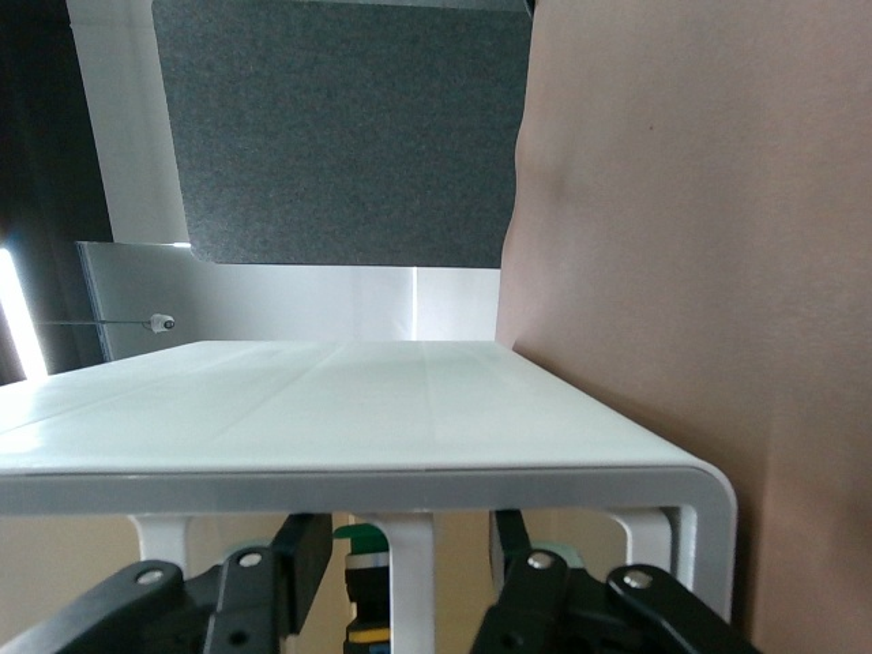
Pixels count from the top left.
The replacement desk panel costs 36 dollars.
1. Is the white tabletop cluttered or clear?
The visible part of the tabletop is clear.
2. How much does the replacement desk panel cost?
36 dollars
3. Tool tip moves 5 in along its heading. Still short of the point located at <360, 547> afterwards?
Nope
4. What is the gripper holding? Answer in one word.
Nothing
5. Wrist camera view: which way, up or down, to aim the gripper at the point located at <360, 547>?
Down
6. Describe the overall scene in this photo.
A white tabletop with a rounded grey edge fills the middle of the view, with black gripper fingers at the bottom of the frame. A dark grey fabric-like panel is behind the table, and a plain brownish-pink surface takes up the right side. A bright strip light shines at the far left.
